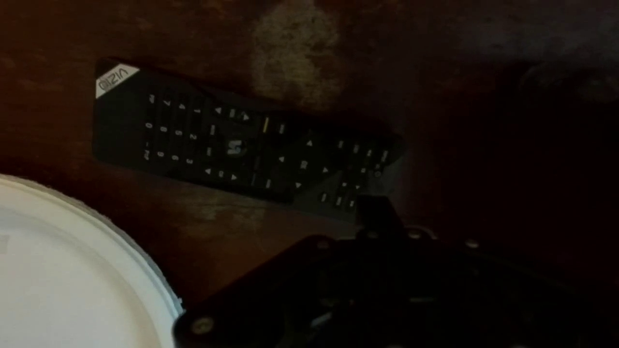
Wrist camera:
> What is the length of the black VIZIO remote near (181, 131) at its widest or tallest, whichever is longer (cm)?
16.4 cm
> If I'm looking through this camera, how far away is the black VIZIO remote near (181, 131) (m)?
0.186 m
